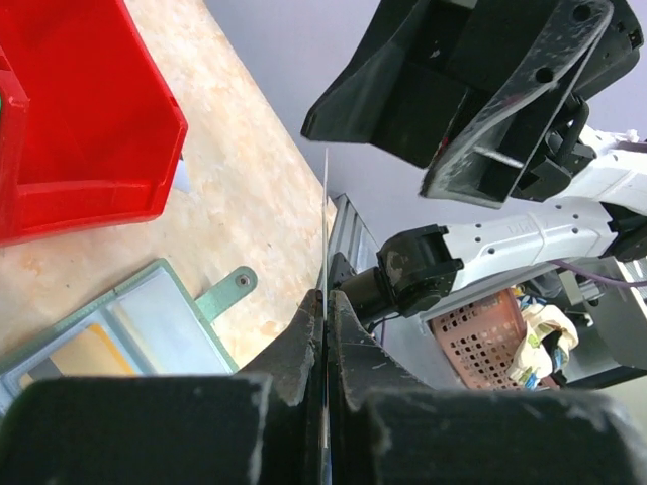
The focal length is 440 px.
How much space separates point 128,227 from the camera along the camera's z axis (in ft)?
0.999

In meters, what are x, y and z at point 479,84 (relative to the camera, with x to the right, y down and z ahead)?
(0.082, -0.083, 0.228)

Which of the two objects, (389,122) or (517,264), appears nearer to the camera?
(389,122)

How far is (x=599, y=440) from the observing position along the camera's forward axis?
30mm

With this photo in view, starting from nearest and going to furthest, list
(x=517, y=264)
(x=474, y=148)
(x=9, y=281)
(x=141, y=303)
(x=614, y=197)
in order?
1. (x=474, y=148)
2. (x=9, y=281)
3. (x=141, y=303)
4. (x=614, y=197)
5. (x=517, y=264)

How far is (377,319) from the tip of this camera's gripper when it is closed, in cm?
39.7

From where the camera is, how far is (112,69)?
0.913 feet

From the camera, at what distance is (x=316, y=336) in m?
0.100

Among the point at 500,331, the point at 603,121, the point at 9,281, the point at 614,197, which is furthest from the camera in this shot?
the point at 500,331

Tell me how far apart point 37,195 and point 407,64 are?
0.646 feet

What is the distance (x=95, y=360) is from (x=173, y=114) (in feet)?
0.494

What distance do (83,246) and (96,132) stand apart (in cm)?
7.7

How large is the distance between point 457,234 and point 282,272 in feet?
0.664

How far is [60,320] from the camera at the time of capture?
23.0 cm

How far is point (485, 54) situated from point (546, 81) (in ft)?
0.142

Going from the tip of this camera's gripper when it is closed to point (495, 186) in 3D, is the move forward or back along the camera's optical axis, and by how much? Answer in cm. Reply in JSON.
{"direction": "forward", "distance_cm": 7.2}

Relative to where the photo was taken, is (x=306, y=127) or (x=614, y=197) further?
(x=614, y=197)

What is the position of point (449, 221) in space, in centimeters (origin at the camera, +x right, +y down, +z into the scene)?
(23.9, -3.9, 82.8)

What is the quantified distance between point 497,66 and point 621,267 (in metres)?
0.935

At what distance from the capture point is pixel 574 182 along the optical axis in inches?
14.86

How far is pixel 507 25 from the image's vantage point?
21.6 cm

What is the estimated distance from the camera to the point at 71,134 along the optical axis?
0.289 m

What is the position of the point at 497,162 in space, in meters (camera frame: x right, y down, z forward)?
(0.088, -0.040, 0.218)

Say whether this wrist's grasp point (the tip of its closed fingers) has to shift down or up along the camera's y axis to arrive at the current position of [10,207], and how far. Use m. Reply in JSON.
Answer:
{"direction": "up", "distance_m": 0.034}

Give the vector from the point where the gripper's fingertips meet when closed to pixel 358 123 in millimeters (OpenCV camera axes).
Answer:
(18, -82, 80)

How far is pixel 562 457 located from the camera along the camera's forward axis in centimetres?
3.0

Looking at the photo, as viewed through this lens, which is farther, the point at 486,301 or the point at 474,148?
the point at 486,301
